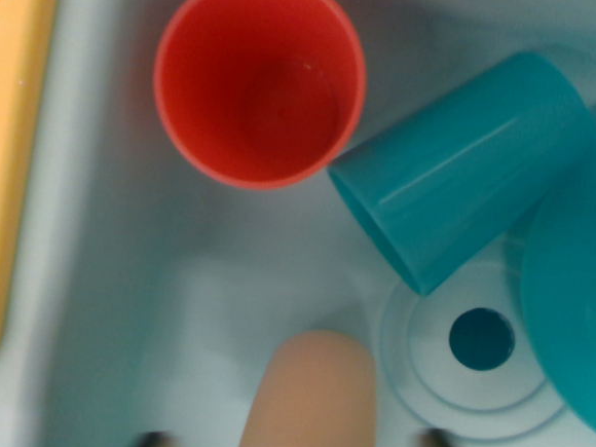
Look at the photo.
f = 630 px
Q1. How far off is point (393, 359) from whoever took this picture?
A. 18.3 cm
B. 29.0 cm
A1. A

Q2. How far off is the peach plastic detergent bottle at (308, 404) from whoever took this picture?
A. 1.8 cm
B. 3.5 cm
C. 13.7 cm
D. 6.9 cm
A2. C

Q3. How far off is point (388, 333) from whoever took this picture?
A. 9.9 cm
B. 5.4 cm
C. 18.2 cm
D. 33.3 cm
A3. C

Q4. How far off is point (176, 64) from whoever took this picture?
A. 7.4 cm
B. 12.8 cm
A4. B

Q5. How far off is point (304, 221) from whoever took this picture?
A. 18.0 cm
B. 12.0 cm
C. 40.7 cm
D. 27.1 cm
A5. A

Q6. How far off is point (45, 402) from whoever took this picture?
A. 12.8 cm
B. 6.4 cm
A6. A

